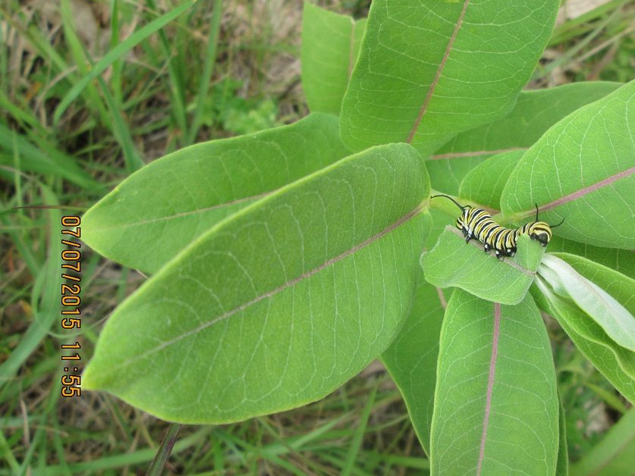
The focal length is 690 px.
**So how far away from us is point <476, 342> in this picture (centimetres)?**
29.5 cm

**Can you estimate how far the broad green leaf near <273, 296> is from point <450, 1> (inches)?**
5.9 in

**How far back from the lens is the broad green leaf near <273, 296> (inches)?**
9.2 in

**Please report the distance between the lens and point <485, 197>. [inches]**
13.6 in

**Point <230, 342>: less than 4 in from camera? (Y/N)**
N

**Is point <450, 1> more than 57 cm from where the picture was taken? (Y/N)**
N

